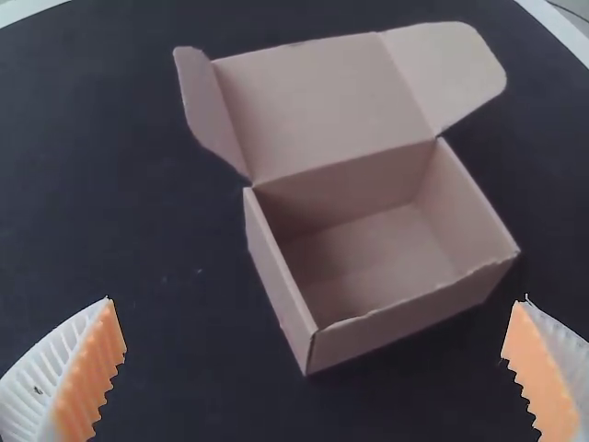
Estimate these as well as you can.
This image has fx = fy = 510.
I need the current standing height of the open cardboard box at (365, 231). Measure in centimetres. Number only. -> 15.3
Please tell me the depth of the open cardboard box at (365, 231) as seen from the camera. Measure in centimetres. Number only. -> 46.5
